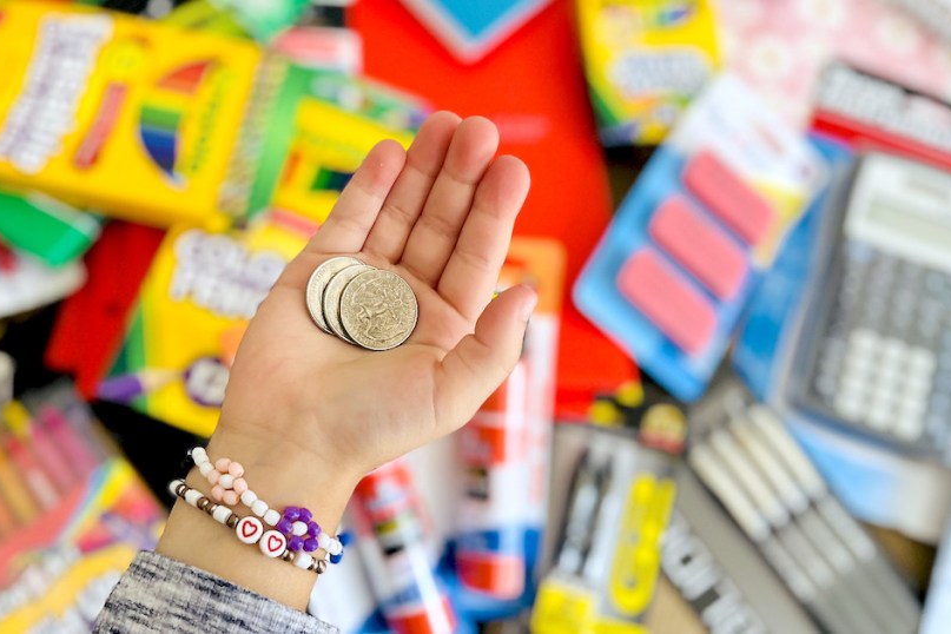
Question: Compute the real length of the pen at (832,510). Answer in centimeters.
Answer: approximately 12.5 centimeters

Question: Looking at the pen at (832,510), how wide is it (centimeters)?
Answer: approximately 1.0 centimeters

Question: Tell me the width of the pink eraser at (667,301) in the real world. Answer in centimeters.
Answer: approximately 2.6 centimeters

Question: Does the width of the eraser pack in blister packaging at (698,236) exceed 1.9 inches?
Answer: yes

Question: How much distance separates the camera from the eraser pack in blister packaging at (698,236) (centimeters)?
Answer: approximately 49.7 centimeters

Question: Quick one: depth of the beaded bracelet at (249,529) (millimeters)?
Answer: approximately 330 millimeters

